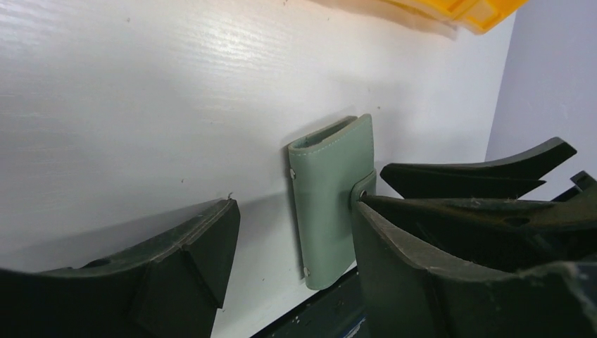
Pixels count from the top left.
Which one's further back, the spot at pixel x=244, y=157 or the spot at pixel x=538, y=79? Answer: The spot at pixel x=538, y=79 is farther.
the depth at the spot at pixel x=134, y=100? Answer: 10.9 centimeters.
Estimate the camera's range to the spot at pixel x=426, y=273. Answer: 6.2 centimeters.
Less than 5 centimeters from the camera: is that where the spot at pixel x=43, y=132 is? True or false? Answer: false
